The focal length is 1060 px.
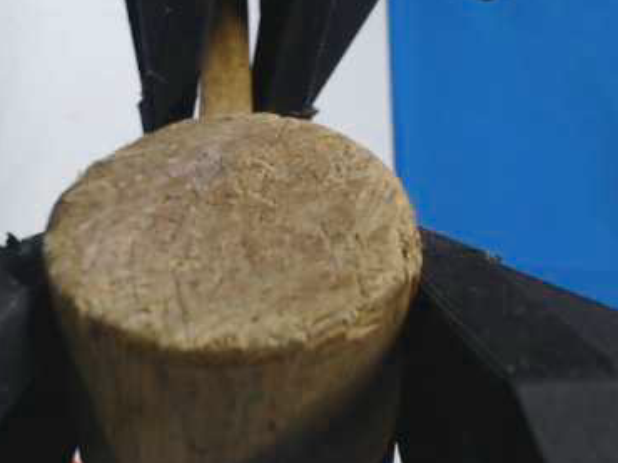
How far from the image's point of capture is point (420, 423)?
13.5cm

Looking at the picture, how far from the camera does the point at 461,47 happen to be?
519 millimetres

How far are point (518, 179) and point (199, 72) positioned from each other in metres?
0.28

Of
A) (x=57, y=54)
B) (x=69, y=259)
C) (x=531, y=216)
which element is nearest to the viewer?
(x=69, y=259)

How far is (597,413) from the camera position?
92 millimetres

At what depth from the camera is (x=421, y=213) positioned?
443 millimetres

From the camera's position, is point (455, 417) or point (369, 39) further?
point (369, 39)

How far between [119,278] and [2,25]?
1.436ft

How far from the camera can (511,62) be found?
513 mm

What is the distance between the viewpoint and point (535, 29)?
20.91 inches

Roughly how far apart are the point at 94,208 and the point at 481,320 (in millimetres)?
45

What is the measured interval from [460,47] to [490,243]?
12.7 cm

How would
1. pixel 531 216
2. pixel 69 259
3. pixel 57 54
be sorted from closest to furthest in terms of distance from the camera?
pixel 69 259
pixel 531 216
pixel 57 54

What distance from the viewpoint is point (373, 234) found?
117 millimetres

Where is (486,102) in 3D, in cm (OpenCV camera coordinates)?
(8.1, -5.9, 49.2)

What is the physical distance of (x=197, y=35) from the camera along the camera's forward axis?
0.20m

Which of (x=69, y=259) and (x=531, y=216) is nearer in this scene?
(x=69, y=259)

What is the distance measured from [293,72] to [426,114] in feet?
0.92

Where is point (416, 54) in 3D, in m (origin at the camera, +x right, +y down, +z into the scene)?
(0.052, -0.085, 0.514)

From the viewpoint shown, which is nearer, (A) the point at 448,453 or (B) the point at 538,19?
(A) the point at 448,453

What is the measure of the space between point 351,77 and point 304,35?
294mm

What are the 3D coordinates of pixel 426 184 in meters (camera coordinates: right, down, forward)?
(0.050, -0.020, 0.454)

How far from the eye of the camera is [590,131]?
48.3 centimetres
